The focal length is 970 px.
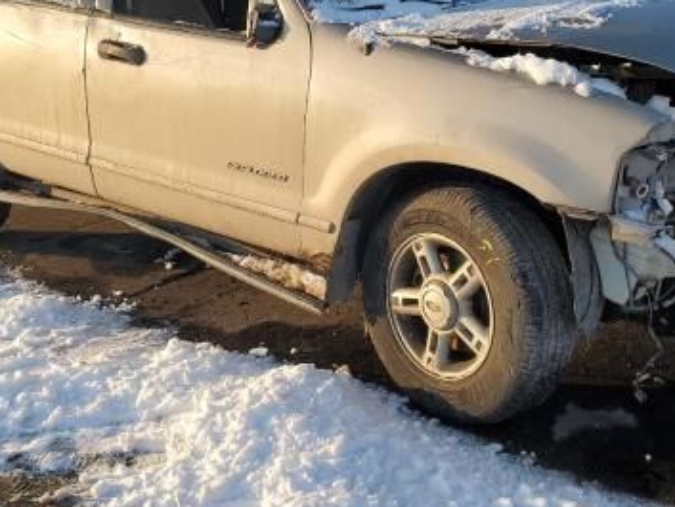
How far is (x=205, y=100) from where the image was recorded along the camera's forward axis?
12.8ft

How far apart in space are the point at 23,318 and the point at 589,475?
2.58 meters

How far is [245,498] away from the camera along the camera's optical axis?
3.04 m

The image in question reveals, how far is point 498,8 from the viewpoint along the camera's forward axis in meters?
3.79

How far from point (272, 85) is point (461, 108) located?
830 mm

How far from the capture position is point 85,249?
17.7 feet

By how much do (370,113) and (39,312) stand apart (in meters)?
1.98

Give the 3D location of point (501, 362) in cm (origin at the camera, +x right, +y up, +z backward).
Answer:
(56, -37, -332)

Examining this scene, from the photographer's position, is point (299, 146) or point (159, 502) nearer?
point (159, 502)

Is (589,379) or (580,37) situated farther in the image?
(589,379)

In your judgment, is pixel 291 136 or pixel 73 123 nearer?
pixel 291 136

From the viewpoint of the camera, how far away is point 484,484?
3125mm

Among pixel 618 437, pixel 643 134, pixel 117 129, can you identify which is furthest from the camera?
pixel 117 129

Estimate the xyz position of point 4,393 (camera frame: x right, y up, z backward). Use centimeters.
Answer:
(-127, -53, -373)

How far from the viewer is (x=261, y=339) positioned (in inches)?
168

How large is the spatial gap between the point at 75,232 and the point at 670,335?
11.0 feet

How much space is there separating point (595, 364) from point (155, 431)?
5.89ft

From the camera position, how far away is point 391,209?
360 cm

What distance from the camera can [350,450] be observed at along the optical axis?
129 inches

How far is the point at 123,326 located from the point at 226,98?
3.96ft

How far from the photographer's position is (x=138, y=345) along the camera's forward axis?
4.17 m

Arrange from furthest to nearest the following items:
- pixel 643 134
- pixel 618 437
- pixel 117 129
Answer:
pixel 117 129
pixel 618 437
pixel 643 134

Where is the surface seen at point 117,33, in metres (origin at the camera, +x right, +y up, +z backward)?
(-0.97, 0.97, -4.19)
